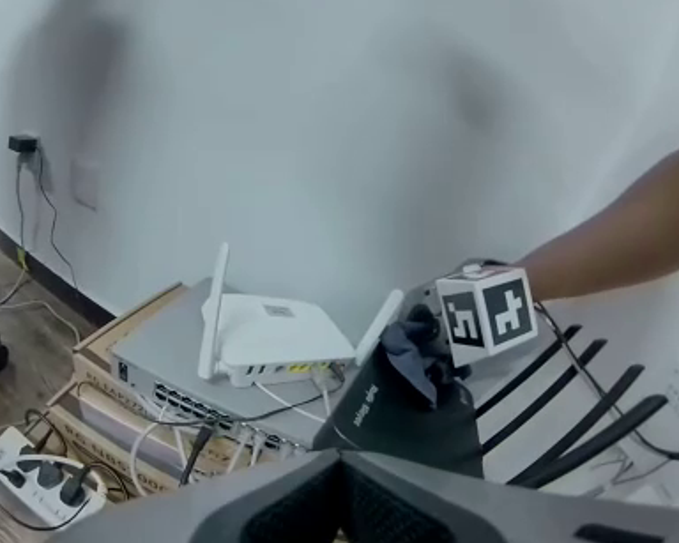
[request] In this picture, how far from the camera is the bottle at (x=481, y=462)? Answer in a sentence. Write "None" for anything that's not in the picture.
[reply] None
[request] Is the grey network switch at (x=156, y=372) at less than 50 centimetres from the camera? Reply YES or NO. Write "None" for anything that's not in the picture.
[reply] YES
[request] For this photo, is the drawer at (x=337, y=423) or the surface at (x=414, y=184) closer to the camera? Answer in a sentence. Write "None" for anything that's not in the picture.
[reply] None
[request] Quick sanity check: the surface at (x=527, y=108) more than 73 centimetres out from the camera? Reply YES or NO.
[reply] NO
